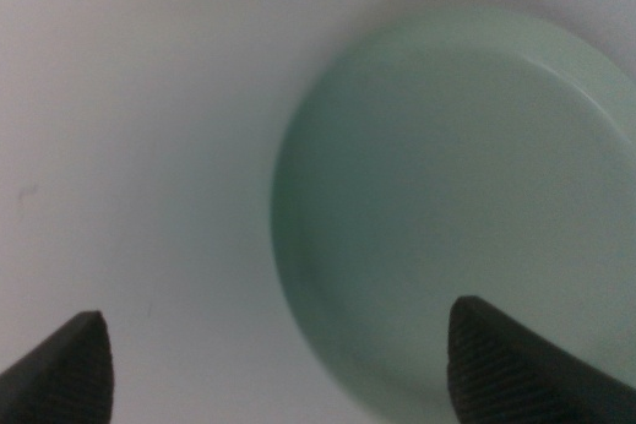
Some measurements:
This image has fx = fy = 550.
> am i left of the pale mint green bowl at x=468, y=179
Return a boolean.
True
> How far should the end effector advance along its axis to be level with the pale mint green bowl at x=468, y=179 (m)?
0.14 m.
